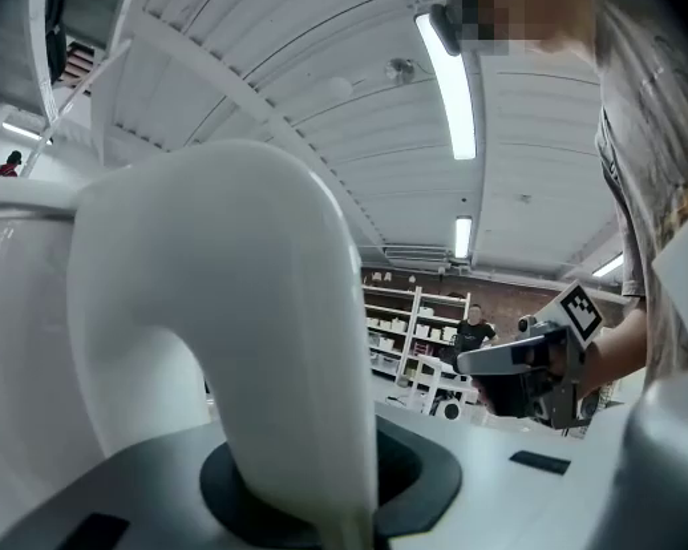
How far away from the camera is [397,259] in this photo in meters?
4.56

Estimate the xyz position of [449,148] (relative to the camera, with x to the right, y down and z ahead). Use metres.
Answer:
(1.138, -1.367, 1.894)

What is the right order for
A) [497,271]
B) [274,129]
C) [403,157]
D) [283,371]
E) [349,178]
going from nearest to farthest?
1. [283,371]
2. [274,129]
3. [403,157]
4. [349,178]
5. [497,271]

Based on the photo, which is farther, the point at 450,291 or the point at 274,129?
the point at 450,291

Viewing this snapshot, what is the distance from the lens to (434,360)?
200.5 centimetres

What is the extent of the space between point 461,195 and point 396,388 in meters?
3.33

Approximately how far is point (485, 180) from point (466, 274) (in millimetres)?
2659

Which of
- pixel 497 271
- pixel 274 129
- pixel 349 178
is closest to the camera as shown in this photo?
pixel 274 129

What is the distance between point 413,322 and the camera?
3.92 metres

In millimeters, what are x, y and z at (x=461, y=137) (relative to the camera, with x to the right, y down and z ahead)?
(957, -1119, 1378)

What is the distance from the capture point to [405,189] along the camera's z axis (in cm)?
276.3

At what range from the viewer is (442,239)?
3.77m

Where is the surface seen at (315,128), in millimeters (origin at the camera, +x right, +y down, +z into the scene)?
(-285, -1666, 2017)

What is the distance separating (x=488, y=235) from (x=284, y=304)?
402.2 cm

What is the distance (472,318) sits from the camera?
8.507 ft

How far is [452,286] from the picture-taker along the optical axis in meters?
4.23

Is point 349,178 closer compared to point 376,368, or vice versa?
point 349,178

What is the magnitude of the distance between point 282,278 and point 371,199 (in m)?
3.41

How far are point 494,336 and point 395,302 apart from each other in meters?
2.23

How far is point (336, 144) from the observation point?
7.288 ft

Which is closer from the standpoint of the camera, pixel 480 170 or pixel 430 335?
pixel 480 170

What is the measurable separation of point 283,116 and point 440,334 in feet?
13.97

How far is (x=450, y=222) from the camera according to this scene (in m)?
3.16
